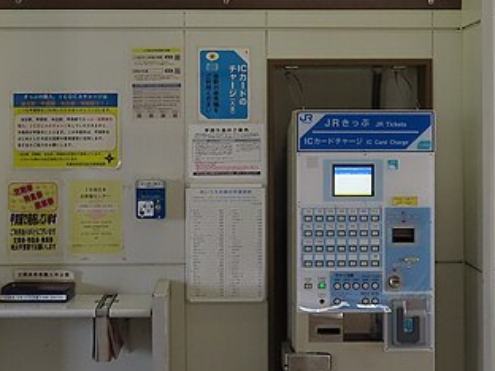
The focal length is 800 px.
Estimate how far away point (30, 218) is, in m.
3.264
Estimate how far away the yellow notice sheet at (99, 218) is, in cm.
326.8
